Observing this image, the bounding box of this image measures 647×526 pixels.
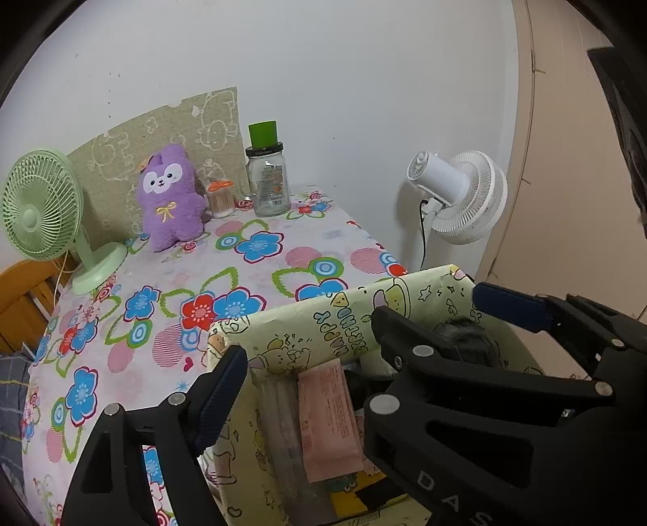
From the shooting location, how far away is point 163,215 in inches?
15.36

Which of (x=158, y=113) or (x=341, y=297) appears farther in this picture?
(x=158, y=113)

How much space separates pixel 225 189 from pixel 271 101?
234 millimetres

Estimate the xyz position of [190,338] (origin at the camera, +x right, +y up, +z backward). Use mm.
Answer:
(-163, -67, -264)

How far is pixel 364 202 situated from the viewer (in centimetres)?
72.0

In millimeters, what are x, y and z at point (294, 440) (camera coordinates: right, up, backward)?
(-22, -112, -151)

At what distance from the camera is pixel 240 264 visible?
36.7 centimetres

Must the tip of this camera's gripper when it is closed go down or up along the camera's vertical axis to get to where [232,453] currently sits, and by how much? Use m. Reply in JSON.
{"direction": "down", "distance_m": 0.051}

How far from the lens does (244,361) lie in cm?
10.2

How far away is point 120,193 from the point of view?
0.415 metres

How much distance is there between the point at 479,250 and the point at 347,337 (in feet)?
4.176

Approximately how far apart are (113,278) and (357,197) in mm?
666

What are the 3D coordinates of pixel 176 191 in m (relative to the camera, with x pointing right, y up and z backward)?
(-0.290, 0.178, -0.396)

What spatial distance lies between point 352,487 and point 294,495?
1.56 inches

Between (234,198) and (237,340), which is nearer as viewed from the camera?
(237,340)

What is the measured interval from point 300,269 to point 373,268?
0.104 m

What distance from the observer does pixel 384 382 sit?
18.2 cm

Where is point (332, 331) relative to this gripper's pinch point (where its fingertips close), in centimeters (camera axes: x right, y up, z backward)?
(0.5, 0.0, -4.8)

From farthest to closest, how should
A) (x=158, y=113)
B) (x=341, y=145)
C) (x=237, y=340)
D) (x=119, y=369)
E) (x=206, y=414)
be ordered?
(x=341, y=145) > (x=158, y=113) > (x=119, y=369) > (x=237, y=340) > (x=206, y=414)

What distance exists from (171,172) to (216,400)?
1.621 ft

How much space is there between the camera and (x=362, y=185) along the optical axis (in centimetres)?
68.0

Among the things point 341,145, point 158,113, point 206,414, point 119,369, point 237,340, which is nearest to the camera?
point 206,414

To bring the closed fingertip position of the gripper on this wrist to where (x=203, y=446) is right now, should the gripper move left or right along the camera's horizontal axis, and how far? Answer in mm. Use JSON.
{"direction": "left", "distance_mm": 39}

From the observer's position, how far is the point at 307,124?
0.515 m

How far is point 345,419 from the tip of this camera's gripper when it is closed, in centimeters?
5.9

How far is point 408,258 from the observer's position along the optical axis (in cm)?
95.7

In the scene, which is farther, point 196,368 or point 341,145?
point 341,145
